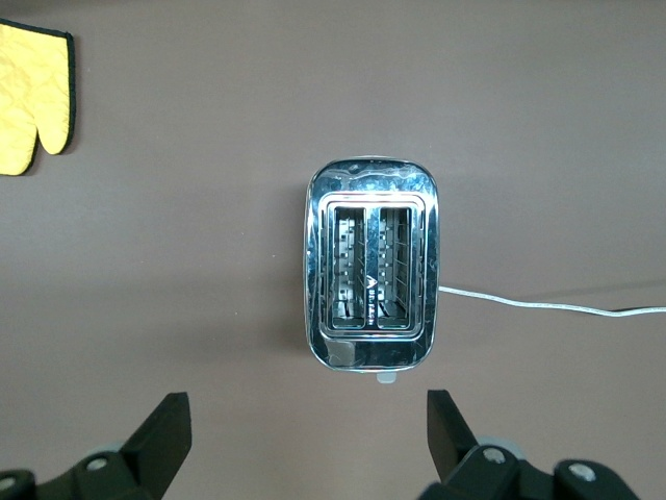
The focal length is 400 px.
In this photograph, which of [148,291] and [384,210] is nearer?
[384,210]

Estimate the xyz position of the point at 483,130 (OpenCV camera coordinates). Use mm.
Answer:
(230, -188, 625)

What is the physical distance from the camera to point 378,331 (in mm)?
462

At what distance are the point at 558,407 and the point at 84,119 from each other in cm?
88.8

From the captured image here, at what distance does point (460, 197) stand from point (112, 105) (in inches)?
22.09

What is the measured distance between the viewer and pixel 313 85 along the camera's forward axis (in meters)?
0.62

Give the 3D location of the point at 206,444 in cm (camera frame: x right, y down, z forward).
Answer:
(-21.2, 31.7, 65.9)

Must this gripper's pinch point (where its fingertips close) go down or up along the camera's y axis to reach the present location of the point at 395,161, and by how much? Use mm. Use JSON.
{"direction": "up", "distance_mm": 161}

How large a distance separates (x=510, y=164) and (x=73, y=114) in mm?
684

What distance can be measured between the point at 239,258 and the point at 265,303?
0.270 ft

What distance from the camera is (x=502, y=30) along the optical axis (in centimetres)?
61.5

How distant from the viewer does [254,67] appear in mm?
618

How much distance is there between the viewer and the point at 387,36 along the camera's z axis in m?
0.61

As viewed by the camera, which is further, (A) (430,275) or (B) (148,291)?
(B) (148,291)

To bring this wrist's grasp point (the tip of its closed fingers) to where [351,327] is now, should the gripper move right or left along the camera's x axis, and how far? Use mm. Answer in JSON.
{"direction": "right", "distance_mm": 29}

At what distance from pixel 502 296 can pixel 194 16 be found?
25.59 inches

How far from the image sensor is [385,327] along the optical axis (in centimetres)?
46.6

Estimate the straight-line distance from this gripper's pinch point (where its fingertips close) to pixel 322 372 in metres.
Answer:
0.51

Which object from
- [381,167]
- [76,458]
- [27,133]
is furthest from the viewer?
[76,458]

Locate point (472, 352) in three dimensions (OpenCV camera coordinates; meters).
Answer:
(0.222, 0.163, 0.649)

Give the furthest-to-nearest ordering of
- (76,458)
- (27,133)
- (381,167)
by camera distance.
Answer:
(76,458) > (27,133) > (381,167)

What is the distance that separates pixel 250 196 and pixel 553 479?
582 mm

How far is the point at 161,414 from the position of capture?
0.13 metres

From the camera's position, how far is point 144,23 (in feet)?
2.01

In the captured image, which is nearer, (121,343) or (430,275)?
(430,275)

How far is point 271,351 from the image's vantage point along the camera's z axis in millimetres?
649

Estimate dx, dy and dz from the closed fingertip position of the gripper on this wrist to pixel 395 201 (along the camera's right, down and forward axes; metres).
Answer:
(0.078, -0.115, 0.286)
